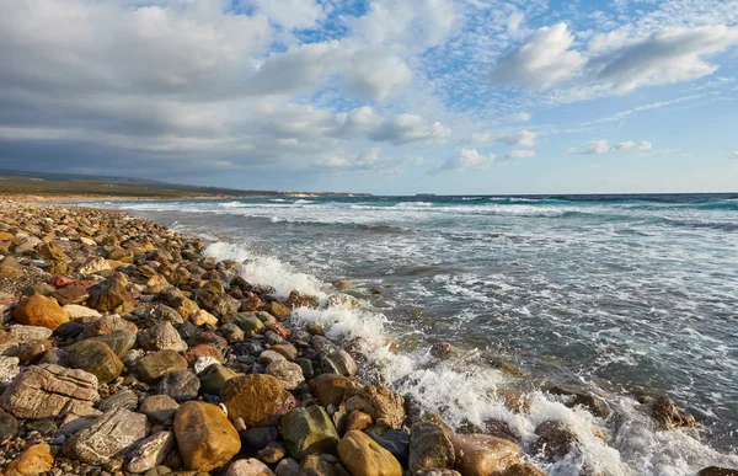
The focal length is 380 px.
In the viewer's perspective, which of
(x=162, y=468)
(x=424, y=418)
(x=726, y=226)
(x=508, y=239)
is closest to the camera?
(x=162, y=468)

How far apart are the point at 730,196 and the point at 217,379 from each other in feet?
279

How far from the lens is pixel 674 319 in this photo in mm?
6461

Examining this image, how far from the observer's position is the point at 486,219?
28.3m

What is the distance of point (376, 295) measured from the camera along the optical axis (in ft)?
26.2

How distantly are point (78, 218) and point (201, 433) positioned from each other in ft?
72.2

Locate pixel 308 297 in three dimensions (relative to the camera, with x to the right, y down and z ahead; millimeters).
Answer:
(-1170, 1135, 7379)

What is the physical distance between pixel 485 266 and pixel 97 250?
10.5 m

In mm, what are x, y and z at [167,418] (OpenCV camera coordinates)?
(-1545, 1389, 2949)

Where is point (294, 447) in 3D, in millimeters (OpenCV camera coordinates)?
(-559, 1570, 2883)

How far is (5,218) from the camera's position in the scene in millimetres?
14797

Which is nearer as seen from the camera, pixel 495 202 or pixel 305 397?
pixel 305 397

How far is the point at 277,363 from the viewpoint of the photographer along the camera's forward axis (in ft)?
13.4

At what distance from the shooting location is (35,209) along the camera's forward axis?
24719 mm

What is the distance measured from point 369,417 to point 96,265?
6.80 metres

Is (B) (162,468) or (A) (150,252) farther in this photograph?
(A) (150,252)

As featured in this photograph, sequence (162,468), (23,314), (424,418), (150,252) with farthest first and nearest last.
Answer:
(150,252) > (23,314) > (424,418) > (162,468)

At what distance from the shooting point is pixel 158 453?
261cm

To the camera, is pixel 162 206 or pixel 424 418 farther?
pixel 162 206

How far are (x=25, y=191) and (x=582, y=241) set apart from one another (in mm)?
101931

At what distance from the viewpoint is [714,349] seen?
5312 millimetres

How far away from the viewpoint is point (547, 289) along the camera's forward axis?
8.36 m

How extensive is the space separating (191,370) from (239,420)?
0.96 meters
